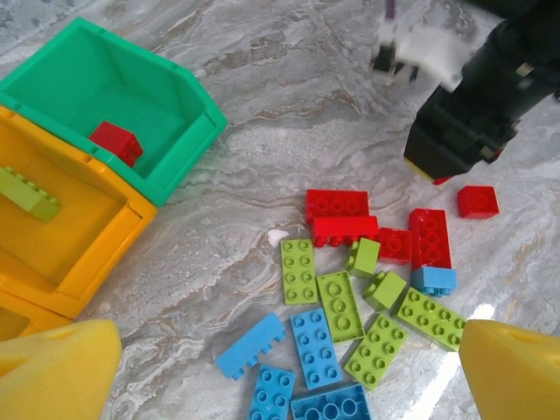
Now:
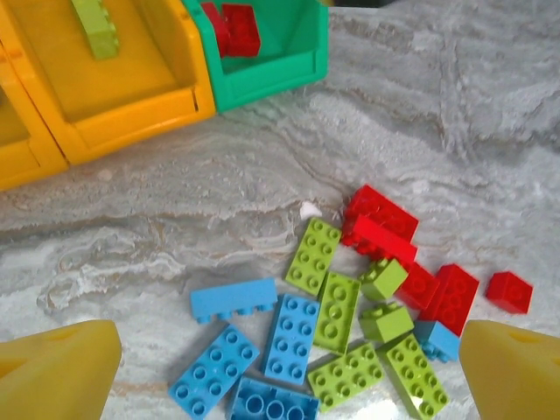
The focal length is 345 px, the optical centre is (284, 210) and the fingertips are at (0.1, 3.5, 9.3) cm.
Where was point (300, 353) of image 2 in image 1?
[326, 356]
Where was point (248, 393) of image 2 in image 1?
[303, 410]
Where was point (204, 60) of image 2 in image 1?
[122, 180]
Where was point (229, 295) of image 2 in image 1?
[249, 342]
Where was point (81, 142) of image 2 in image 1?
[69, 298]
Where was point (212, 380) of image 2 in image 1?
[269, 416]
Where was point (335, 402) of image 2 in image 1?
[378, 377]
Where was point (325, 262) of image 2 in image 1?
[310, 271]
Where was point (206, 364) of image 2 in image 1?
[259, 407]
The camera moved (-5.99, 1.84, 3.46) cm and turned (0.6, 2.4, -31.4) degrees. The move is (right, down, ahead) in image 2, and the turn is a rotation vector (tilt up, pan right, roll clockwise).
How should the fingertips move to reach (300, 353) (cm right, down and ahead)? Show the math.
In image 1: (326, 356)
Lens distortion: small
With the camera's turn undone = (326, 356) rotated by (-0.6, -2.4, 31.4) degrees = (229, 357)
Disparity in x = 229 - 300 = -71 px
Pixels from centre = 229 - 284 = -55 px
Depth = (focal length × move right - pixels from centre × move ahead) / disparity = (345 × (-5.99) - (-55) × 3.46) / (-71) = (-2066.55 - (-190.3)) / (-71) = -1876.25 / (-71) = 26.4 cm
Right of the camera = (x - centre x) × depth / focal length = (300 - 284) × 26.4 / 345 = 1.2 cm
Down from the camera = (y - centre y) × depth / focal length = (353 - 210) × 26.4 / 345 = 10.9 cm
Offset = (right, down, depth) - fingertips = (1.2, 10.9, 26.4) - (0.1, 3.5, 9.3) = (1.1, 7.4, 17.1) cm
Would closing now pinch that exact spot? no
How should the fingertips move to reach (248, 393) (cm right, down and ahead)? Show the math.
In image 1: (303, 410)
Lens distortion: small
With the camera's turn undone = (303, 410) rotated by (-0.6, -2.4, 31.4) degrees = (180, 392)
Disparity in x = 180 - 248 = -68 px
Pixels from centre = 180 - 284 = -104 px
Depth = (focal length × move right - pixels from centre × move ahead) / disparity = (345 × (-5.99) - (-104) × 3.46) / (-68) = (-2066.55 - (-359.84)) / (-68) = -1706.71 / (-68) = 25.1 cm
Right of the camera = (x - centre x) × depth / focal length = (248 - 284) × 25.1 / 345 = -2.6 cm
Down from the camera = (y - centre y) × depth / focal length = (393 - 210) × 25.1 / 345 = 13.3 cm
Offset = (right, down, depth) - fingertips = (-2.6, 13.3, 25.1) - (0.1, 3.5, 9.3) = (-2.7, 9.8, 15.8) cm
Would closing now pinch that exact spot? no
